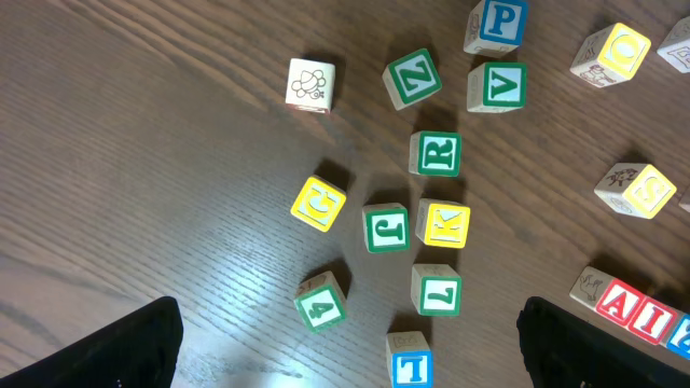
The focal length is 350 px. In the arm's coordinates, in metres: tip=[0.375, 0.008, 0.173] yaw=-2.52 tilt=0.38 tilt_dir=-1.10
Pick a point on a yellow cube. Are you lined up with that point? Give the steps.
Yellow cube: at (319, 203)
Spot straight below the gripper: (333, 225)
Gap right in the image ≈ -0.010 m
Gap up in the image ≈ 0.016 m
Image right, in the arm's axes = (cos(yaw), sin(yaw)) = (cos(-2.52), sin(-2.52)) = (-0.813, -0.582)
Image up, in the arm's axes = (-sin(yaw), cos(yaw)) = (0.582, -0.813)
Move = gap right · image right + gap up · image up = -0.010 · (-0.813, -0.582) + 0.016 · (0.582, -0.813) = (0.017, -0.007) m
Goal = tip + move = (0.375, 0.008) + (0.017, -0.007) = (0.392, 0.001) m
Length of the move = √(0.017² + (-0.007)²) = 0.018 m
Lined up (within 0.02 m)? 0.018 < 0.02, so yes
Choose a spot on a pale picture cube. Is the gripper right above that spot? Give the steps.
Pale picture cube: at (313, 74)
Spot straight below the gripper: (333, 225)
Gap right in the image ≈ -0.013 m
Gap up in the image ≈ 0.103 m
Image right, in the arm's axes = (cos(yaw), sin(yaw)) = (cos(-2.52), sin(-2.52)) = (-0.813, -0.582)
Image up, in the arm's axes = (-sin(yaw), cos(yaw)) = (0.582, -0.813)
Move = gap right · image right + gap up · image up = -0.013 · (-0.813, -0.582) + 0.103 · (0.582, -0.813) = (0.071, -0.076) m
Goal = tip + move = (0.375, 0.008) + (0.071, -0.076) = (0.446, -0.068) m
Length of the move = √(0.071² + (-0.076)²) = 0.104 m
Lined up (within 0.02 m)? 0.104 ≥ 0.02, so no
